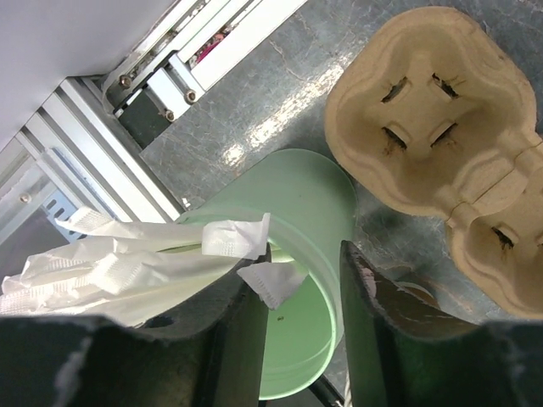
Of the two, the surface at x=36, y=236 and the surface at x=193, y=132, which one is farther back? surface at x=36, y=236
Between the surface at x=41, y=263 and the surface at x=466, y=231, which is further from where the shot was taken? surface at x=466, y=231
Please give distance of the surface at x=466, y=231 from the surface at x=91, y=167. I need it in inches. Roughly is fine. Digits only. 13
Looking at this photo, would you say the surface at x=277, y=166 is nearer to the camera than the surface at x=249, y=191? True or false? False.
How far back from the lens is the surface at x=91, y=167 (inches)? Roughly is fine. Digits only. 14
